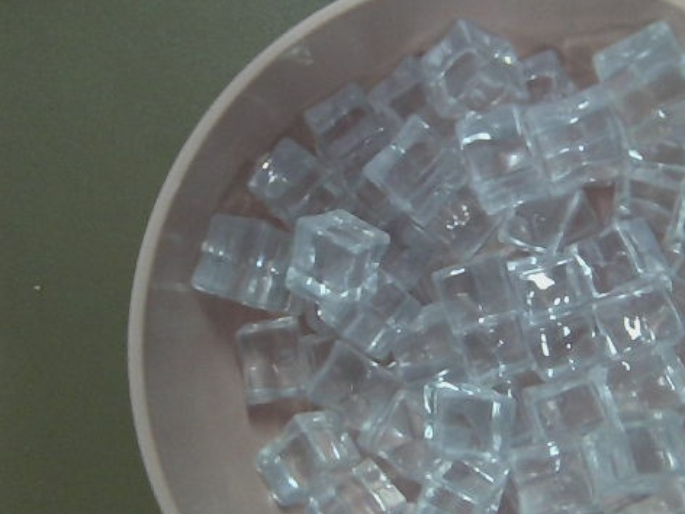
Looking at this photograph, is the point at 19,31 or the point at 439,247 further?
the point at 19,31

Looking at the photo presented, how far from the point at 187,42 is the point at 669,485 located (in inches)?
9.16

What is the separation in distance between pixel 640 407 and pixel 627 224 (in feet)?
0.195

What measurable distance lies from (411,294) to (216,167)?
76 mm

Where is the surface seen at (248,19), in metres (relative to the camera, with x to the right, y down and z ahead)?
(-0.036, -0.093, 0.267)

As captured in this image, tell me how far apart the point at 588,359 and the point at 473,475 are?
5.3 centimetres

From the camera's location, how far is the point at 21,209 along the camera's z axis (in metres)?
0.262

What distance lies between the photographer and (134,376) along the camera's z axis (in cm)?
16.5

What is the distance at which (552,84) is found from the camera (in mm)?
203

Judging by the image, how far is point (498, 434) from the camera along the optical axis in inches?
8.50

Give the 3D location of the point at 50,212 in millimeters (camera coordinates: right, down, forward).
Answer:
(-112, -17, 263)

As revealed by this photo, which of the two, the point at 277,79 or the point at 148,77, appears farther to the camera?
the point at 148,77

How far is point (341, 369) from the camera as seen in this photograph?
218 mm

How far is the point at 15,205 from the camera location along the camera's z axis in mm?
262

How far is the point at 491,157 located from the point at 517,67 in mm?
28

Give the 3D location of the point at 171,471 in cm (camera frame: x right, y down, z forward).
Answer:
(-4.3, 5.4, 17.1)

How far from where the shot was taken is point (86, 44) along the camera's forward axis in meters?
0.264

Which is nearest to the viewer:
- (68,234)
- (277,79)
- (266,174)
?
(277,79)

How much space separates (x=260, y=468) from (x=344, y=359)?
1.70 inches

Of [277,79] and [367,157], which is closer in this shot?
[277,79]

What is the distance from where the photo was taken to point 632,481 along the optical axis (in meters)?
0.206

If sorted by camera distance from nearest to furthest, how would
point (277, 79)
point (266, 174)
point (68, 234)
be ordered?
point (277, 79), point (266, 174), point (68, 234)

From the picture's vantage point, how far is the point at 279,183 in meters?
0.207
